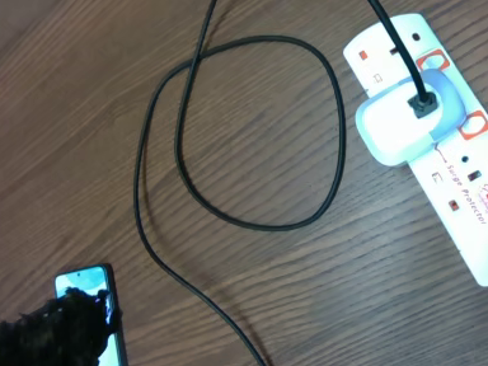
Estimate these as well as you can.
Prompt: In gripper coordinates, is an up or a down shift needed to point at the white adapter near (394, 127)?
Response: Down.

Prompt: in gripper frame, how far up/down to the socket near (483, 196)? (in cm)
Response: 6.6 cm down.

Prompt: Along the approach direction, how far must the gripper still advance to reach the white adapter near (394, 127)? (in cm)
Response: 18.9 cm.

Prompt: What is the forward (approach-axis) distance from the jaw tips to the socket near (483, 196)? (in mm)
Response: 176 mm.

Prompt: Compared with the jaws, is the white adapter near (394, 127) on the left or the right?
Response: Right.

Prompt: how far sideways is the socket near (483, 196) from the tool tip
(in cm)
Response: 11.9 cm right.

